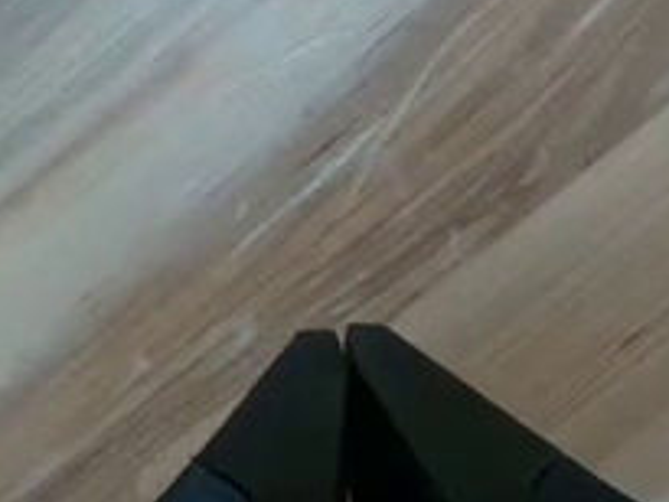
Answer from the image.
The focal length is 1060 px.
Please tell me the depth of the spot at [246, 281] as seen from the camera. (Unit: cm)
Approx. 16.0 centimeters

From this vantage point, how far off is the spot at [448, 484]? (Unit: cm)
Approx. 7.3 centimeters

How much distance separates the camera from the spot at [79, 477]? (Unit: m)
Approx. 0.164 meters

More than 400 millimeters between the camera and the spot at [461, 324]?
No

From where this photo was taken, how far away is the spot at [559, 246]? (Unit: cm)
Approx. 15.8 centimeters

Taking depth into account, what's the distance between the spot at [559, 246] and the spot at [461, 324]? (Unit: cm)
Approx. 1.8 centimeters

